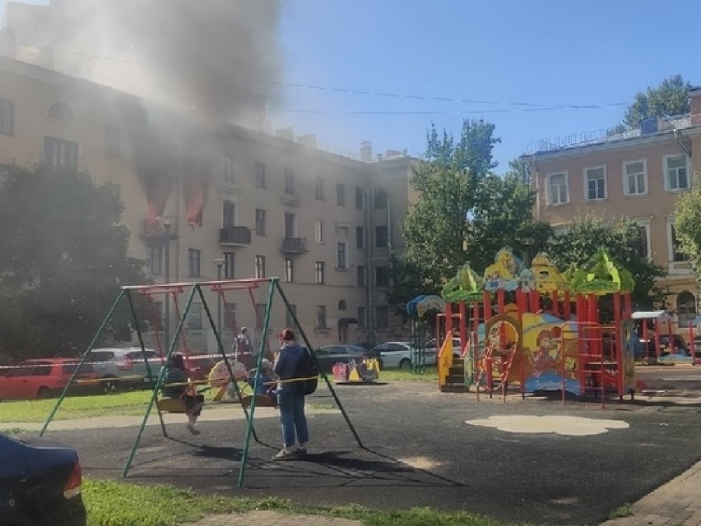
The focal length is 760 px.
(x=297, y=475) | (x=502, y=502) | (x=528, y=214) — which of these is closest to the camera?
(x=502, y=502)

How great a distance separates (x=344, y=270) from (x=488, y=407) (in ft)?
123

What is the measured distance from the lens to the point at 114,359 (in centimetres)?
2470

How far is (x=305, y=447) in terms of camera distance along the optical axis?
9.78m

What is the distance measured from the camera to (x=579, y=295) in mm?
17734

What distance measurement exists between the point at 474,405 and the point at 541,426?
335 centimetres

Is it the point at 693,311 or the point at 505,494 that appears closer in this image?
the point at 505,494

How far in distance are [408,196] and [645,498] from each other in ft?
150

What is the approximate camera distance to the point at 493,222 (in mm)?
36438

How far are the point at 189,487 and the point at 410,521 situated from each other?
2748 mm

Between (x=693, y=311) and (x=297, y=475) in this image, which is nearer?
(x=297, y=475)

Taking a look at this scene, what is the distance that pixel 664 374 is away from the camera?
24.4 meters

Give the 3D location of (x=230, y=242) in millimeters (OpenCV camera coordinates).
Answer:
(-6755, -1134, 42906)

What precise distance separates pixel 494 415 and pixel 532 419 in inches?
34.5

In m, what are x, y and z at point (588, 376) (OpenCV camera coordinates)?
(5.11, 2.43, 16.38)

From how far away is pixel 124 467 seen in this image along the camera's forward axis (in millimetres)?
8914

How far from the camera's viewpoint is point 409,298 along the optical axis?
42.1 meters

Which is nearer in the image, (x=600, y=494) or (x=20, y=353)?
(x=600, y=494)

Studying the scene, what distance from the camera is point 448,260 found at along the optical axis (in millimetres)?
37906

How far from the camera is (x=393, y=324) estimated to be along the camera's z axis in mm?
52406

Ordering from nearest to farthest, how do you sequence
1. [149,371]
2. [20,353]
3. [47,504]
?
1. [47,504]
2. [149,371]
3. [20,353]

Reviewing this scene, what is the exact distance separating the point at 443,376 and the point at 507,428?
7515 millimetres

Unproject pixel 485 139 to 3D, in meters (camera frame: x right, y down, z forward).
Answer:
(6.79, -6.20, 38.47)
